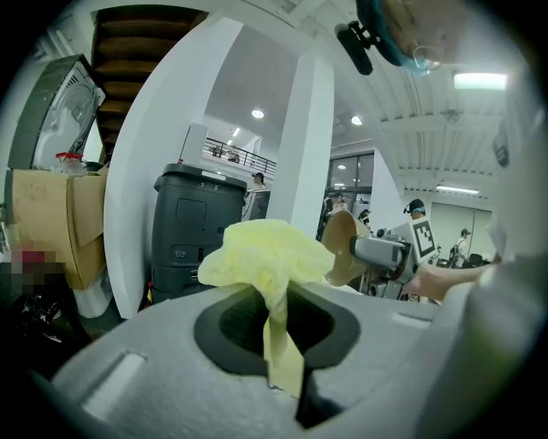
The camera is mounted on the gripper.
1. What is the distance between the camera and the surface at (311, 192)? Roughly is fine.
64 cm.
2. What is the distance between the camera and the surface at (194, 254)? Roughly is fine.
67 cm.
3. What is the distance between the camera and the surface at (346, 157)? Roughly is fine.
518 cm.
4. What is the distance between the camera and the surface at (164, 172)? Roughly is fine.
53 cm.
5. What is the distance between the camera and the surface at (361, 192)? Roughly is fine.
466 cm.
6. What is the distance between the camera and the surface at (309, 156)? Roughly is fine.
60 cm.
